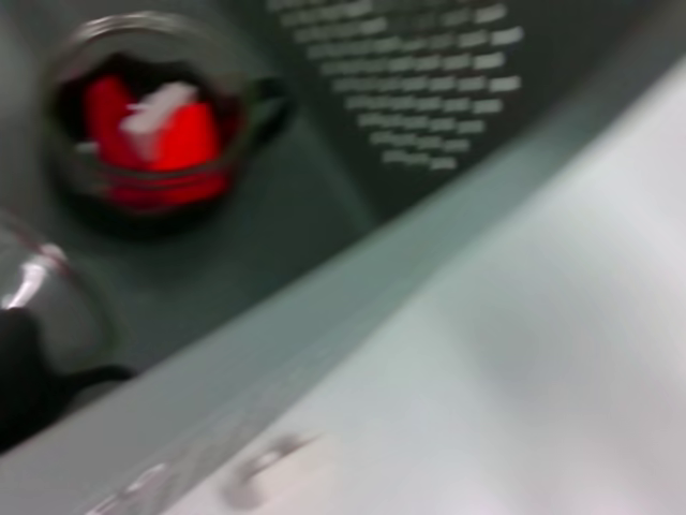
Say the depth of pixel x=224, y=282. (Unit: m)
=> Roughly 0.271 meters from the viewpoint.
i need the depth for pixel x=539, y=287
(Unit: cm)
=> Maybe 33.6 centimeters.
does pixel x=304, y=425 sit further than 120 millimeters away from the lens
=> yes
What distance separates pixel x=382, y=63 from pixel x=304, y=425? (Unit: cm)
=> Somewhere around 14.6 centimeters.
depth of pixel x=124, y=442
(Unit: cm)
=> I'd say 8.5 centimeters.
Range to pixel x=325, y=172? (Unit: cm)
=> Pixel x=325, y=172 sits about 30.8 centimeters away.
